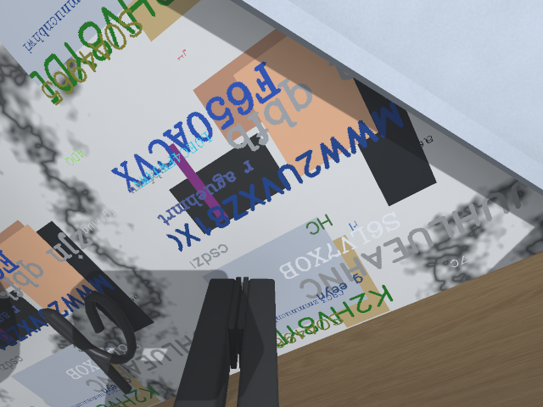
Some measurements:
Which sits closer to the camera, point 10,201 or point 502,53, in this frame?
Point 502,53.
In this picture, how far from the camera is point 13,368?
17.5 centimeters.
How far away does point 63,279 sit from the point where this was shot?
14.5 centimeters.
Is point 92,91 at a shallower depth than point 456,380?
Yes.
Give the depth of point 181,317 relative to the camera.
15.1 centimeters.
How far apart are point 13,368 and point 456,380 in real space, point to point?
176.0 centimeters.
